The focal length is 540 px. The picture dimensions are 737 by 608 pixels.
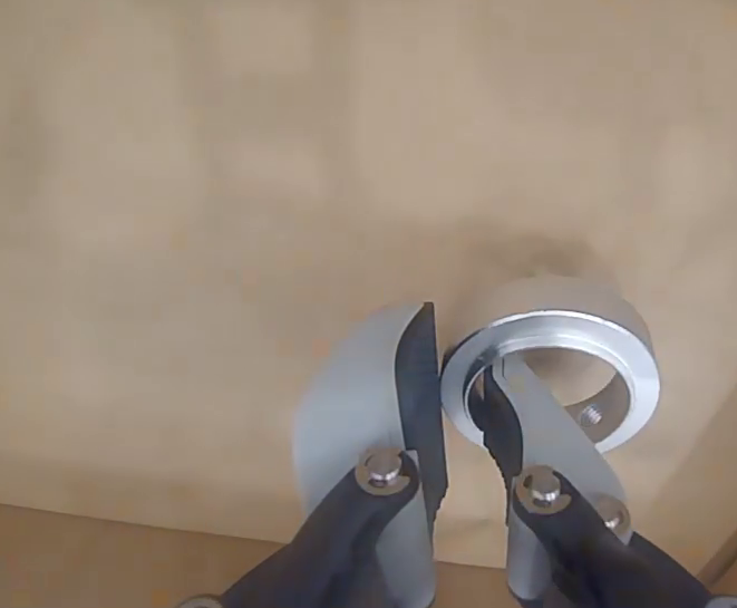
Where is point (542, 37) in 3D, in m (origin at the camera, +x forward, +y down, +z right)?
(0.111, -0.056, 0.036)

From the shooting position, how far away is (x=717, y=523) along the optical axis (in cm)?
17.1

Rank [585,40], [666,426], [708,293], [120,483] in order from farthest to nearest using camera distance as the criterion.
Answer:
[120,483] → [666,426] → [708,293] → [585,40]

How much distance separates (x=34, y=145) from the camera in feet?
0.44

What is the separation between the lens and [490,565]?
186 millimetres

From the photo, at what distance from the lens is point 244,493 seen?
180mm

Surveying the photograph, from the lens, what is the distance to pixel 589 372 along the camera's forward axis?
0.13 meters

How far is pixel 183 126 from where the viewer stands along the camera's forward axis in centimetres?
12.9

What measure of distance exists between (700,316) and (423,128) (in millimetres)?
90

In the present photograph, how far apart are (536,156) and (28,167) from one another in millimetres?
117

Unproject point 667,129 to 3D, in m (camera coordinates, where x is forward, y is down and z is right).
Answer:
(0.115, -0.040, 0.068)

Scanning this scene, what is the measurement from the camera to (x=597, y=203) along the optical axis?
125 millimetres

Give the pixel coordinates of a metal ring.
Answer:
(629, 389)

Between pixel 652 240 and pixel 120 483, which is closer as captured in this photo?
pixel 652 240

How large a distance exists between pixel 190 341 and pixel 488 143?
9.5cm

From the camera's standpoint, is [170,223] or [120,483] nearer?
[170,223]

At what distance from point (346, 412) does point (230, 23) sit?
8.2 centimetres

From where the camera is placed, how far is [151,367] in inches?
6.32
